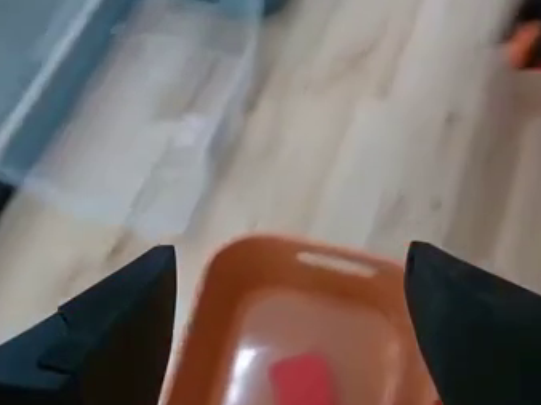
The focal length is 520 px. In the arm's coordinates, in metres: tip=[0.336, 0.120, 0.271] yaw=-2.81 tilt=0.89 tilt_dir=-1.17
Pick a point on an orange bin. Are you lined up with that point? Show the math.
Orange bin: at (269, 290)
Going straight down, the gripper lands at: (296, 403)
Offset right in the picture ≈ -0.015 m
Offset up in the picture ≈ 0.079 m
Picture right, in the arm's axes = (cos(yaw), sin(yaw)) = (cos(-2.81), sin(-2.81)) = (-0.946, -0.326)
Picture up, in the arm's axes = (-sin(yaw), cos(yaw)) = (0.326, -0.946)
Move = offset right × picture right + offset up × picture up = -0.015 × (-0.946, -0.326) + 0.079 × (0.326, -0.946) = (0.040, -0.070) m
Goal = tip + move = (0.336, 0.120) + (0.040, -0.070) = (0.376, 0.050) m
Length of the move = √(0.040² + (-0.070)²) = 0.081 m
Lined up (within 0.02 m)? 0.081 ≥ 0.02, so no
